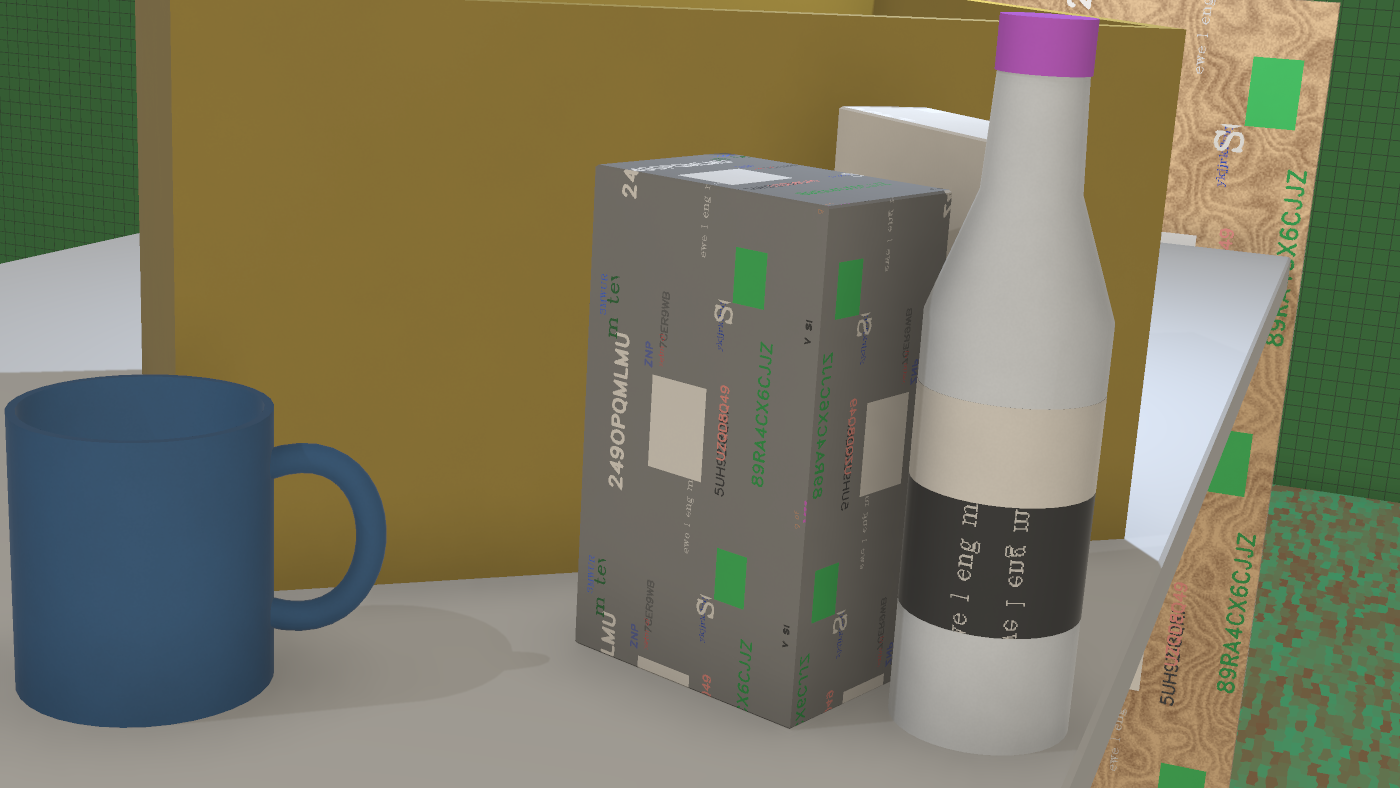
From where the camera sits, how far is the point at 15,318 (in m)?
1.093

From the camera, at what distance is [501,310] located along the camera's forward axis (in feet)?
2.285

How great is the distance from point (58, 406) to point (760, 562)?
0.237m

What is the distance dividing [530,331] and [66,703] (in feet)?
0.715

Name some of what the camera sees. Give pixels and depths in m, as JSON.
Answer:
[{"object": "mug", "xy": [159, 546], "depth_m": 0.566}]

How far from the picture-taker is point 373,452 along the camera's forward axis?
69.5 cm

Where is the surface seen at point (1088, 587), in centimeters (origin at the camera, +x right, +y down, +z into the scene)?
(15.7, 7.8, 75.1)

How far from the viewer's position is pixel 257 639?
0.602 metres

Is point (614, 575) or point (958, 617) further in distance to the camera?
point (614, 575)

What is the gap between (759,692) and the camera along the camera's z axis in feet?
2.001

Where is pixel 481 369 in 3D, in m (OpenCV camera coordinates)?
(-0.082, -0.009, 0.700)

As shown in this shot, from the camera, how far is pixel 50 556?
0.568 meters

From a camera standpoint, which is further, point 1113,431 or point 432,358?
point 1113,431

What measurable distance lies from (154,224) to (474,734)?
309 millimetres

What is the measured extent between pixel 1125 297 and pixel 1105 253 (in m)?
0.022

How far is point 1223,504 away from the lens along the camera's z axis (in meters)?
1.633

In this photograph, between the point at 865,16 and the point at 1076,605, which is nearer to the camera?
the point at 1076,605

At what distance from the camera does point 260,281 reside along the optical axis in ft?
2.182
